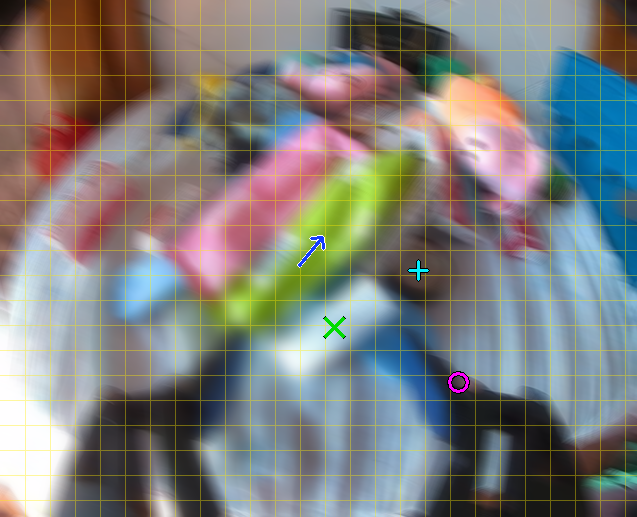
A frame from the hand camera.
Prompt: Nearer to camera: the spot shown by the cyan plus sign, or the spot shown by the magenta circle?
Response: The spot shown by the magenta circle.

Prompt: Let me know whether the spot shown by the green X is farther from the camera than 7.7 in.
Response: Nope.

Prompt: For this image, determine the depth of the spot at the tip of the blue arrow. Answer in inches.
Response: 6 in.

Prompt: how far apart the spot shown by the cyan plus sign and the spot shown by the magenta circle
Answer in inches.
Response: 5 in.

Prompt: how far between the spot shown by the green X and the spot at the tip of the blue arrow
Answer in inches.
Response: 2 in.

